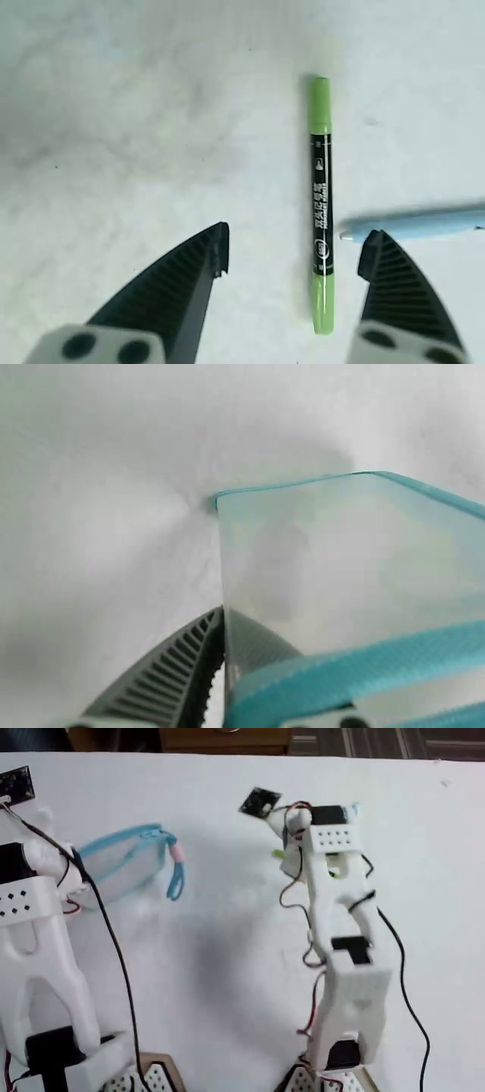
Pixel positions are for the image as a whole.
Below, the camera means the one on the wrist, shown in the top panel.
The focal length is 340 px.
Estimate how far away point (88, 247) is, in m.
0.17
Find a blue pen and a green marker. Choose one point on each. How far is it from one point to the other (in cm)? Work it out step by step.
Blue pen: at (417, 223), depth ≈ 19.6 cm
Green marker: at (322, 206), depth ≈ 18.3 cm
Gap in the image plane ≈ 5.8 cm
Depth gap = 19.6 - 18.3 = 1.3 cm
Total distance = √(gap in the image plane² + depth gap²) = √(5.8² + 1.3²) = 5.9 cm
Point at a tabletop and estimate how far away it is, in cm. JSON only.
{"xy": [114, 113], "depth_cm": 15.6}
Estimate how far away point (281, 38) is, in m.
0.16
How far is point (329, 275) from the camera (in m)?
0.20
